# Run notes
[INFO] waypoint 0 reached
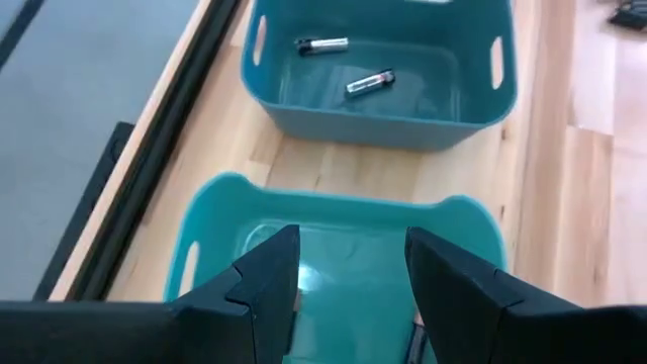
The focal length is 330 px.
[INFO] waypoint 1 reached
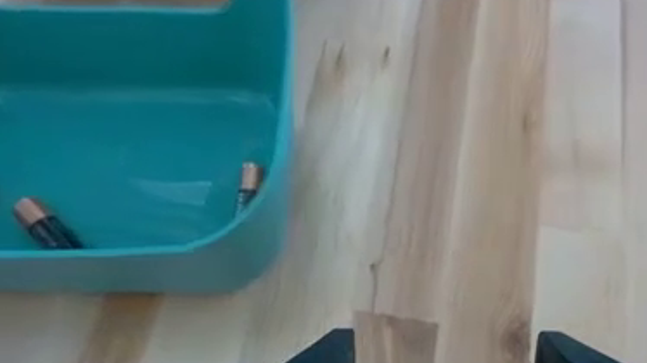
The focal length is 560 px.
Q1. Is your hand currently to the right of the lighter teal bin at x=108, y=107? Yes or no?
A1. yes

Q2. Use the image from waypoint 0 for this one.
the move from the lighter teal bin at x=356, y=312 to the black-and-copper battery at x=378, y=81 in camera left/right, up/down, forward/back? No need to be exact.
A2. right 3 cm / up 20 cm / forward 5 cm

